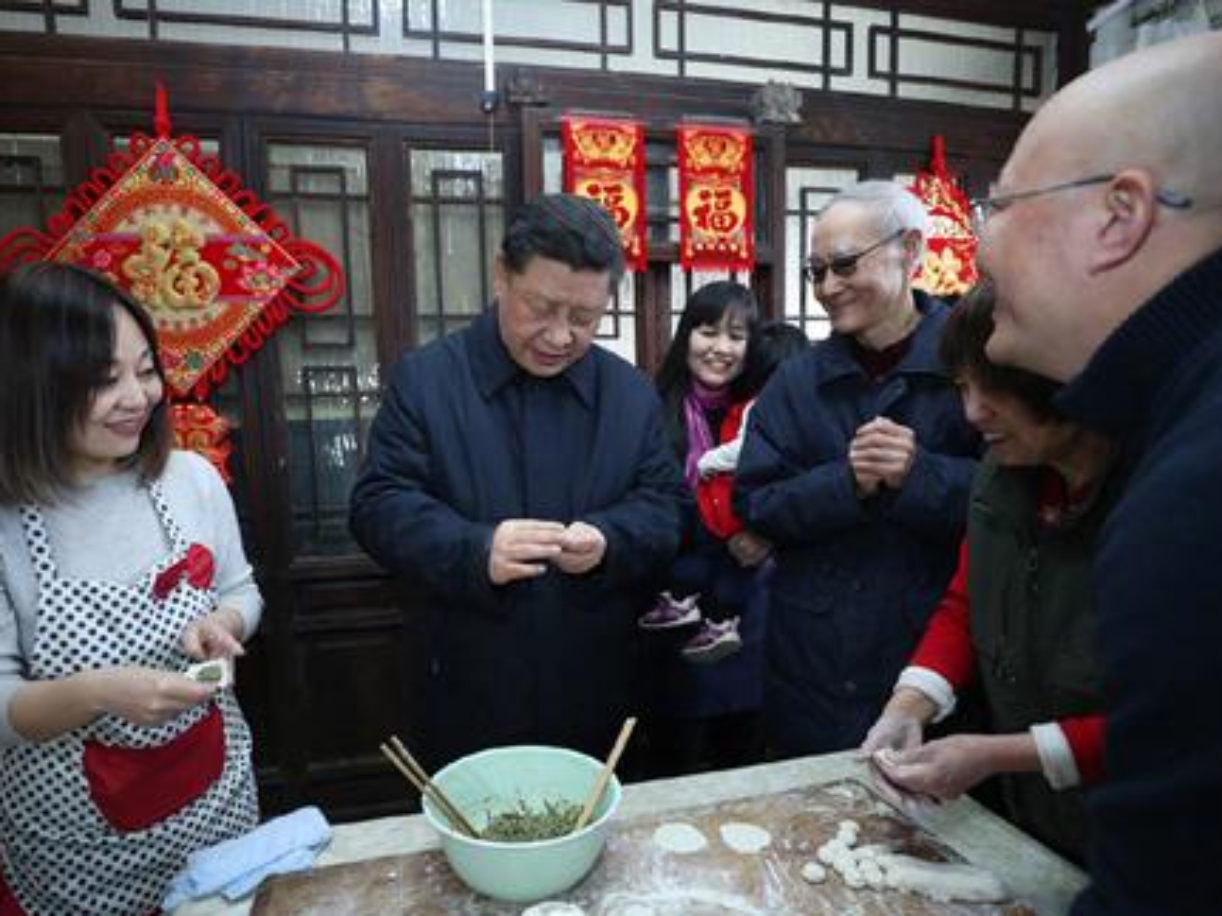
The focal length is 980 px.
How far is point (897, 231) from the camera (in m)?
1.883
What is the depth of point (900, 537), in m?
1.888
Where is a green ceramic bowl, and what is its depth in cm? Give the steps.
Position in the image: (506, 792)
Endpoints: (435, 829), (616, 809)
Apparent size = √((616 − 435)² + (829 − 809)²) = 182 px
True size ≈ 25.7 cm
Distance from the camera = focal length × true size ÷ apparent size = 980 × 25.7 ÷ 182 = 138.4 cm
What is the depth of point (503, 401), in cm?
190.9
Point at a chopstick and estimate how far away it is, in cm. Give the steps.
Position in the image: (605, 775)
Endpoints: (574, 832), (633, 718)
Apparent size = √((633 − 574)² + (832 − 718)²) = 128 px
True size ≈ 16.7 cm
Distance from the camera = focal length × true size ÷ apparent size = 980 × 16.7 ÷ 128 = 127.9 cm
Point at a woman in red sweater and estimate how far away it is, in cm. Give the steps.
Position in the image: (1010, 611)
Endpoints: (988, 293), (1016, 820)
Apparent size = √((1016 − 988)² + (820 − 293)²) = 528 px
True size ≈ 73.7 cm
Distance from the camera = focal length × true size ÷ apparent size = 980 × 73.7 ÷ 528 = 136.8 cm
